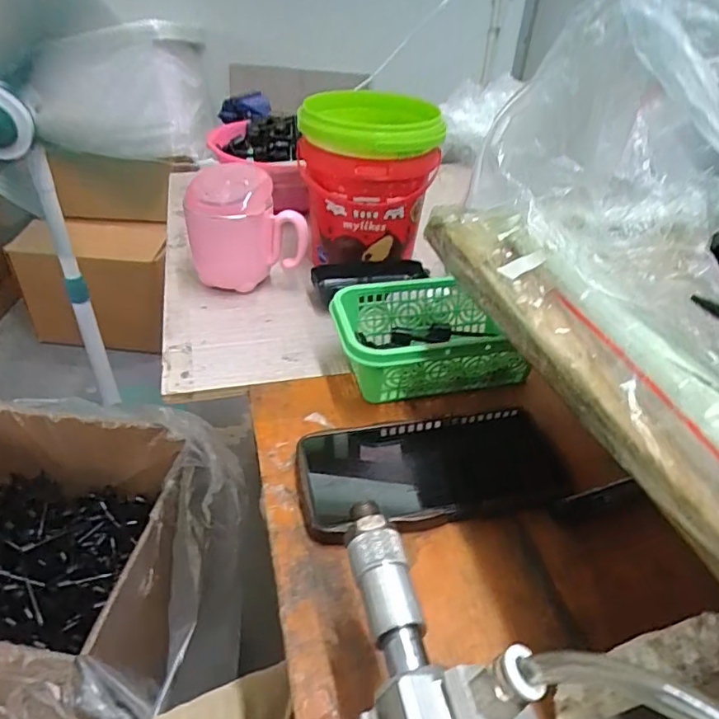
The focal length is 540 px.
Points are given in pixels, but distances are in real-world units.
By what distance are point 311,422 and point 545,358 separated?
189 mm

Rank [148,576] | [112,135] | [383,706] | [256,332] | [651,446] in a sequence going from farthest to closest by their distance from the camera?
[112,135], [148,576], [256,332], [651,446], [383,706]

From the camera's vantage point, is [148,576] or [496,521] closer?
[496,521]

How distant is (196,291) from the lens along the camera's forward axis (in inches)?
20.52

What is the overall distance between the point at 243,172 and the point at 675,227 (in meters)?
0.347

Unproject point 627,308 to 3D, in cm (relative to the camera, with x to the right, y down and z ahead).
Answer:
(11.6, -2.2, 23.3)

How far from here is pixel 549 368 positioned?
0.240m

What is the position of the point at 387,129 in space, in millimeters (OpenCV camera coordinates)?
(24, -194, 456)

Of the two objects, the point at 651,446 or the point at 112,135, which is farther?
the point at 112,135

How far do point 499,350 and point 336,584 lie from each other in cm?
19.5

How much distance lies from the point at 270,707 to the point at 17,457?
1.987ft

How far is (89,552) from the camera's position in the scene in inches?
29.36

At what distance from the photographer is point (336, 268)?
0.523m

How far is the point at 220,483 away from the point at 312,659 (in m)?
0.412

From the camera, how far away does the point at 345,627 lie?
27.0cm

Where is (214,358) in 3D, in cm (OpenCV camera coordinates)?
(-11.7, -0.1, 43.7)

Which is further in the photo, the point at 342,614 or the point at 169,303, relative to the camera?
the point at 169,303

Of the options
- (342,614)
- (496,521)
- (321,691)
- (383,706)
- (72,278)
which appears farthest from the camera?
(72,278)

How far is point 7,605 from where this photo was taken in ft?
2.240

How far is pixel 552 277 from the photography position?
0.882 ft

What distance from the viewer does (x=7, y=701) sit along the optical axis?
20.83 inches

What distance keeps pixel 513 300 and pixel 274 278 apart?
32.3cm

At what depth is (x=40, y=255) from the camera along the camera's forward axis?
4.517ft
